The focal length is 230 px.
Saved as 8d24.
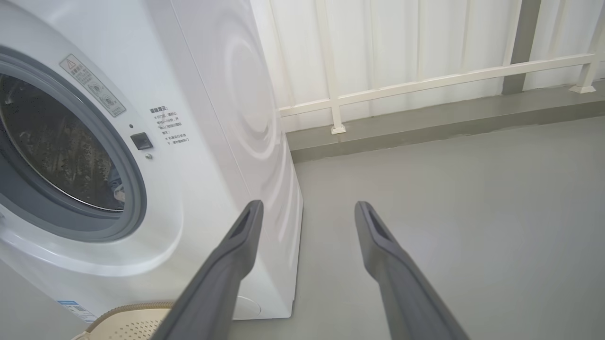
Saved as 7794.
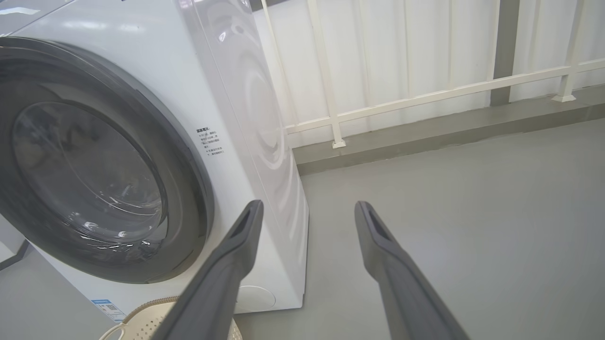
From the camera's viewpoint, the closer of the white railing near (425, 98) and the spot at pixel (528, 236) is the spot at pixel (528, 236).
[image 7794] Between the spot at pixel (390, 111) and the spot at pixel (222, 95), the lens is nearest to the spot at pixel (222, 95).
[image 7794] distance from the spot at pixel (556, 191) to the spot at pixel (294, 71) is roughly 1168 millimetres
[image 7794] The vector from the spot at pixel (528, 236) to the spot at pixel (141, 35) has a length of 955 millimetres.
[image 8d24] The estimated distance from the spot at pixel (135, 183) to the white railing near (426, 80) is 1236 millimetres.
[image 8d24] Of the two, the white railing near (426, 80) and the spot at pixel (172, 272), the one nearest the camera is the spot at pixel (172, 272).
